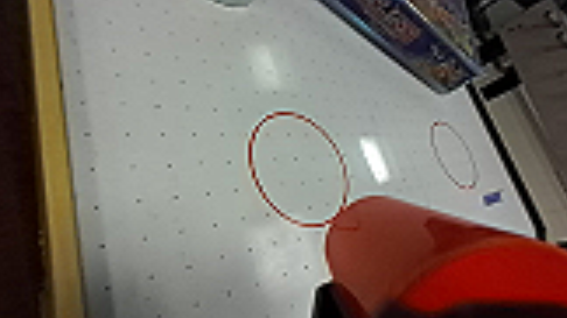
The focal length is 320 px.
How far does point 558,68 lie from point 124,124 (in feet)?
7.370

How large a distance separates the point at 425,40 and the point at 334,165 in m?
0.296

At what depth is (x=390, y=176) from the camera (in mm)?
403

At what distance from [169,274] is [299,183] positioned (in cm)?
14.4

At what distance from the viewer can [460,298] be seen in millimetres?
79

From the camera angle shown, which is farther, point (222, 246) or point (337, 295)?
point (222, 246)

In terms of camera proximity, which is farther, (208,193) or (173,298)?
(208,193)

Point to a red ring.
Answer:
(299, 169)

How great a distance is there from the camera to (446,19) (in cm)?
52.9

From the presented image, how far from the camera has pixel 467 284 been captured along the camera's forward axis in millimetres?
79

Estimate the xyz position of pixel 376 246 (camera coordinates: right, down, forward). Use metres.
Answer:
(0.032, 0.030, 0.107)

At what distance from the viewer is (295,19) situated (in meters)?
0.412

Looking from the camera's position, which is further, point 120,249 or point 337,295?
point 120,249

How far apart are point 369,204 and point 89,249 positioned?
168 millimetres

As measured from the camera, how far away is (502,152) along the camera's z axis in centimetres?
67.2

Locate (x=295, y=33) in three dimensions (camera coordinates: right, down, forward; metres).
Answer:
(0.016, -0.159, 0.401)

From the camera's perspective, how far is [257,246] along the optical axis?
0.850ft

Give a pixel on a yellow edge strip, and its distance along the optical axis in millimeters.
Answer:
(57, 172), 191 millimeters

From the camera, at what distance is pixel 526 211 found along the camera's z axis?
630 millimetres
